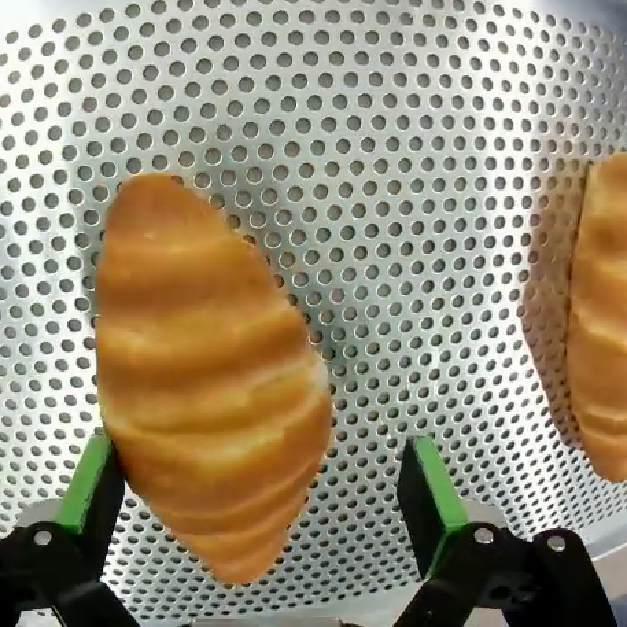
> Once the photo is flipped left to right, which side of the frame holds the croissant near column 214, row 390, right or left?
Right.
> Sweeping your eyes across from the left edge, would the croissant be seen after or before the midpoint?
Before.
